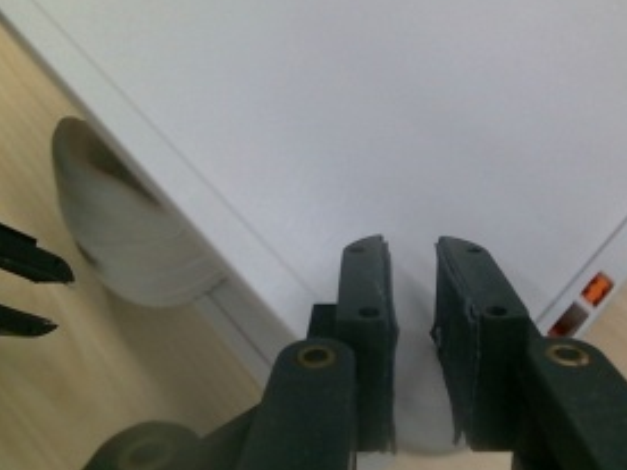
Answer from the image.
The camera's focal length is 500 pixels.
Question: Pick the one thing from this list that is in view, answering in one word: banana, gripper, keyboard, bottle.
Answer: gripper

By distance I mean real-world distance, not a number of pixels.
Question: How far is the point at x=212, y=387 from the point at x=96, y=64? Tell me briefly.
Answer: Roughly 179 millimetres.

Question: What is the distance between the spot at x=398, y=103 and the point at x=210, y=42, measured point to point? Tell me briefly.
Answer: Around 60 millimetres, point to point.

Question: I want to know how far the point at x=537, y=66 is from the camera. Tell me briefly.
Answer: Maybe 159 millimetres.

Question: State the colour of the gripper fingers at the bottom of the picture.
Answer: black

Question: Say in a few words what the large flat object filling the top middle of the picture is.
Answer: a smooth white panel

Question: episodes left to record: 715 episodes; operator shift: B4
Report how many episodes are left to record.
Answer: 715 episodes

